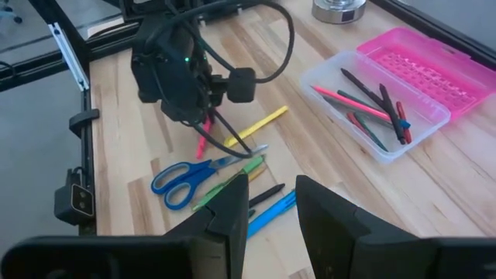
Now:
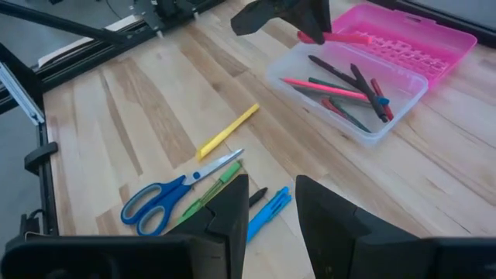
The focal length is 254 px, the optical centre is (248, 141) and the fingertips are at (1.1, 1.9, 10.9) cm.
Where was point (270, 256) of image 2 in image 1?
[279, 246]
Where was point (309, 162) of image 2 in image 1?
[326, 168]
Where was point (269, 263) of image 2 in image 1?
[277, 252]
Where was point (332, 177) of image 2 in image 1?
[345, 185]
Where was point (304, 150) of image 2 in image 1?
[323, 156]
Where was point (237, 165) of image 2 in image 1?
[260, 159]
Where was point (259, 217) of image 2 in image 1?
[273, 208]
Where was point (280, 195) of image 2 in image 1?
[295, 193]
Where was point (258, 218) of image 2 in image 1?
[272, 209]
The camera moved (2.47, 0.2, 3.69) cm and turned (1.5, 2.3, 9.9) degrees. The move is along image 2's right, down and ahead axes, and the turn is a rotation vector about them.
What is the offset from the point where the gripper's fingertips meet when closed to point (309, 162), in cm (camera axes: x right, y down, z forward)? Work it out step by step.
Same point in image 1: (326, 168)
Lens distortion: small
Without the rotation = (326, 168) rotated by (-1.5, -2.3, -9.9) degrees = (319, 162)
Shift in x = 319 - 309 = 10 px
Pixels from centre = 319 - 248 = 71 px
Depth = (focal length * move right - pixels from centre * move ahead) / shift = (254 * 2.47 - 71 * 3.69) / 10 = (627.38 - 261.99) / 10 = 365.39 / 10 = 36.5 cm
Right of the camera = (x - centre x) * depth / focal length = (309 - 248) * 36.5 / 254 = 8.8 cm
Down from the camera = (y - centre y) * depth / focal length = (162 - 141) * 36.5 / 254 = 3.0 cm
From the fingertips = (right, down, depth) - fingertips = (8.8, 3.0, 36.5) - (1.1, 1.9, 10.9) = (7.7, 1.1, 25.6) cm
Between the fingers? no
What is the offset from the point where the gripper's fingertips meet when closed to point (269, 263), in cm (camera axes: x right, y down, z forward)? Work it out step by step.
Same point in image 1: (277, 252)
Lens distortion: small
Without the rotation = (277, 252) rotated by (-1.5, -2.3, -9.9) degrees = (286, 254)
Shift in x = 286 - 269 = 17 px
Pixels from centre = 286 - 248 = 38 px
Depth = (focal length * move right - pixels from centre * move ahead) / shift = (254 * 2.47 - 38 * 3.69) / 17 = (627.38 - 140.22) / 17 = 487.16 / 17 = 28.7 cm
Right of the camera: about 2.4 cm
Down from the camera: about 13.9 cm
From the fingertips = (right, down, depth) - fingertips = (2.4, 13.9, 28.7) - (1.1, 1.9, 10.9) = (1.3, 12.0, 17.8) cm
Between the fingers? no
